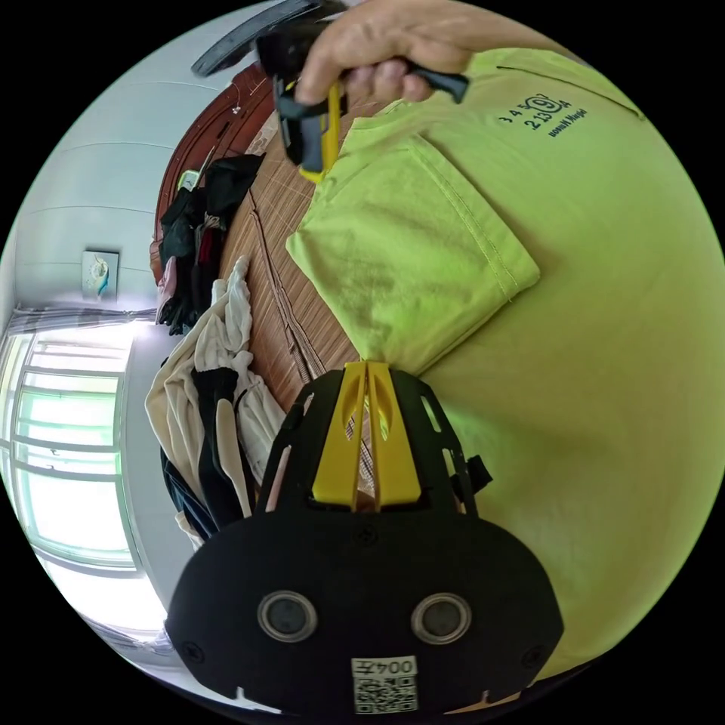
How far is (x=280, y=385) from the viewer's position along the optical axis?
27.3 centimetres

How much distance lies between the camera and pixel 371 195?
6.80 inches

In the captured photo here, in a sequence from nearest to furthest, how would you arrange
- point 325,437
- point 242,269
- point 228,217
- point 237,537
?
point 237,537, point 325,437, point 242,269, point 228,217

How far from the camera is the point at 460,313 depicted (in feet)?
0.384

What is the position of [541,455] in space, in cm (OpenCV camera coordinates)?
(9.4, 4.4, 8.5)

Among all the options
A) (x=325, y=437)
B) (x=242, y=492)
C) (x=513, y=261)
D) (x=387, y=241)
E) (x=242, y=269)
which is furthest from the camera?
(x=242, y=269)

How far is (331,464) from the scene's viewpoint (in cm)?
7.0

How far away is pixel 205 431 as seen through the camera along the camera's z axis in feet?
0.884

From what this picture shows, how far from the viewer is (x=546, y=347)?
88mm

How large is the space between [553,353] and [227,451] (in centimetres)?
32.7

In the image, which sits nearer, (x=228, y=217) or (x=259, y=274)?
(x=259, y=274)

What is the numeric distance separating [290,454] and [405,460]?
42mm

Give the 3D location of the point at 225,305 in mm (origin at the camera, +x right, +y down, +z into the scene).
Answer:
(-285, -137, 371)

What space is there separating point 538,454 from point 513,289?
9.3 cm

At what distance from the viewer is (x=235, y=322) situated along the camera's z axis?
356 millimetres

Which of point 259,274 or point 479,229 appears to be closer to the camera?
point 479,229

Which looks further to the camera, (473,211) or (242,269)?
(242,269)

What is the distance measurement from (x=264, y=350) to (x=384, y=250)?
0.781ft

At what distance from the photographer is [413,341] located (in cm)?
13.6

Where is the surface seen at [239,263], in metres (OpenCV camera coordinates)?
(-0.283, -0.244, 0.396)

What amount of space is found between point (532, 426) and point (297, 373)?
0.230m

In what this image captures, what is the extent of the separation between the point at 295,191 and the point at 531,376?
0.458m

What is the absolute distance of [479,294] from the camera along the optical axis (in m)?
0.111
